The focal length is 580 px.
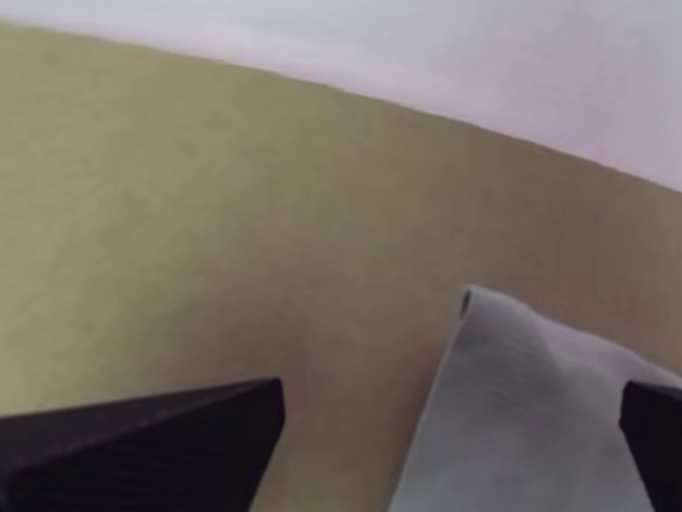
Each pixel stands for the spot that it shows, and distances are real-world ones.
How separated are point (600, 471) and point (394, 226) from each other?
9.1 cm

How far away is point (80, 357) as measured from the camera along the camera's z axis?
126mm

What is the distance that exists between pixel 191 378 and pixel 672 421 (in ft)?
0.34

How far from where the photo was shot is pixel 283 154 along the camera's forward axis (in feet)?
0.55

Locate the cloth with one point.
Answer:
[525,507]

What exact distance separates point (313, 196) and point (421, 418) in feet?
0.22

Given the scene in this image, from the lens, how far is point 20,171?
14.3 cm

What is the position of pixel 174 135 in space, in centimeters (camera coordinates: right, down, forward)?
(-5.0, -3.5, 16.2)

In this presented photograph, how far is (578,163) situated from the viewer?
199 mm

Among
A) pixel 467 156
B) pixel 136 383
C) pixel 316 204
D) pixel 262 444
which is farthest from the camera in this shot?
pixel 467 156

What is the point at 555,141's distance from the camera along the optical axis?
0.21m

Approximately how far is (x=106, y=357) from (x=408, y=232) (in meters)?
0.09

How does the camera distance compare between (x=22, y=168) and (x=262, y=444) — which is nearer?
(x=262, y=444)

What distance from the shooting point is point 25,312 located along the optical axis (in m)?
0.13

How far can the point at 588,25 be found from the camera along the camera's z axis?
0.17 metres

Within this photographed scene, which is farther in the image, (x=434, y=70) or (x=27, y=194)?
(x=434, y=70)

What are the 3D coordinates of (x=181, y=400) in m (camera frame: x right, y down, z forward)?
(-0.025, 0.021, 0.083)

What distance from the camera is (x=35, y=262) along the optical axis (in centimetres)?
13.3
